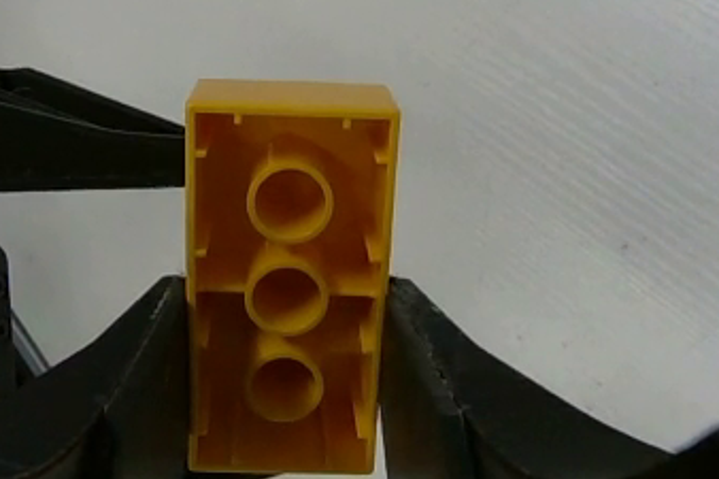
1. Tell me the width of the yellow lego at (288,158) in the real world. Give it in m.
0.03 m
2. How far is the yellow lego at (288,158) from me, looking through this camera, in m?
0.13 m
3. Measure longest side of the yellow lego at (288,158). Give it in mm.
64 mm
